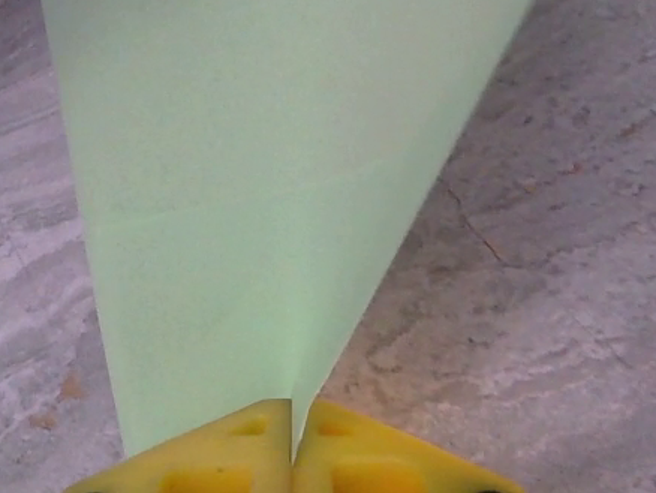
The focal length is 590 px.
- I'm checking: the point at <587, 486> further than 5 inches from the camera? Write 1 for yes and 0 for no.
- 0
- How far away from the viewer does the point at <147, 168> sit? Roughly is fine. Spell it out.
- four inches
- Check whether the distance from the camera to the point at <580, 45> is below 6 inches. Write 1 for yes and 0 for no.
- 1
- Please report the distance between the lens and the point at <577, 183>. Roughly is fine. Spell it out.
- four inches
